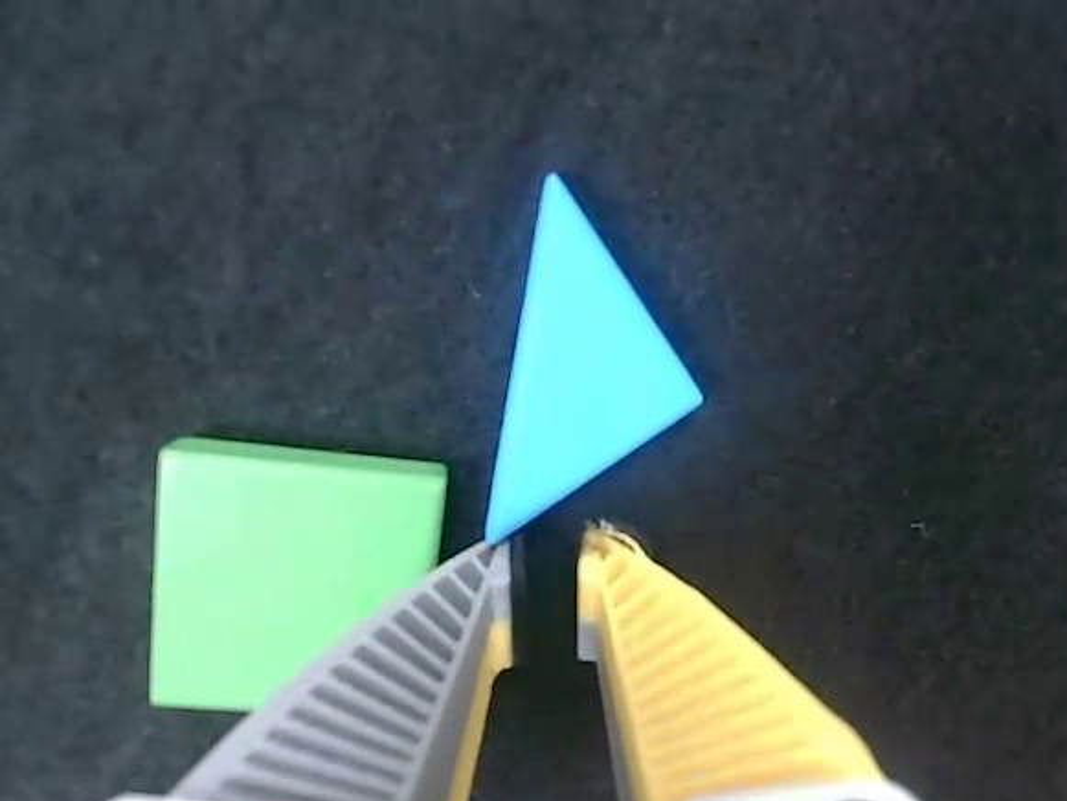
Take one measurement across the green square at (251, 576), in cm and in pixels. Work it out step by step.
Actual size ≈ 3.2 cm
Endpoints: (153, 570), (406, 587)
Size in the image = √((406 - 153)² + (587 - 570)²) = 254 px
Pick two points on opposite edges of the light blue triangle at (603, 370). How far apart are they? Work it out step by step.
Actual size ≈ 2.4 cm
Endpoints: (512, 355), (698, 387)
Size in the image = √((698 - 512)² + (387 - 355)²) = 189 px
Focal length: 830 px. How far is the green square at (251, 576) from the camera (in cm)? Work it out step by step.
Distance from the camera = focal length · actual size / size in the image = 830 · 3.2 / 254 = 10.5 cm
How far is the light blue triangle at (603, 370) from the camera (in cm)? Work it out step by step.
Distance from the camera = focal length · actual size / size in the image = 830 · 2.4 / 189 = 10.5 cm
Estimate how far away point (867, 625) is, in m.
0.127
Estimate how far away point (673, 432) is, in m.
0.117
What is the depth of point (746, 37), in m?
0.105
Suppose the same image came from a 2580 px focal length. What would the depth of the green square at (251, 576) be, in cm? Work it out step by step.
Distance from the camera = focal length · actual size / size in the image = 2580 · 3.2 / 254 = 32.5 cm
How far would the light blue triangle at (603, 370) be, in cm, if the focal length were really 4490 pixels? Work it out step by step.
Distance from the camera = focal length · actual size / size in the image = 4490 · 2.4 / 189 = 57.0 cm
